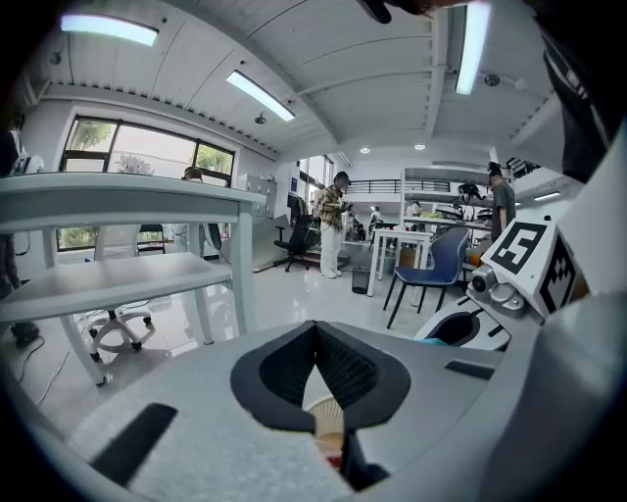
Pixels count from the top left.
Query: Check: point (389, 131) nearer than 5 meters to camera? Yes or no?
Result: yes
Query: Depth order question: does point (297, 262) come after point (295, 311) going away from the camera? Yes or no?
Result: yes
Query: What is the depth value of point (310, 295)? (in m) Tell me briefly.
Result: Point (310, 295) lies at roughly 1.60 meters from the camera.
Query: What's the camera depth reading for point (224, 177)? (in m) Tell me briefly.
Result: Point (224, 177) lies at roughly 3.01 meters from the camera.
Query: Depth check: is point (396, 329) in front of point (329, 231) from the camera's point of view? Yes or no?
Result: yes
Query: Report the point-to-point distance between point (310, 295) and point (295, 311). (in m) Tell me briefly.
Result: Between point (310, 295) and point (295, 311), the distance is 0.36 meters.
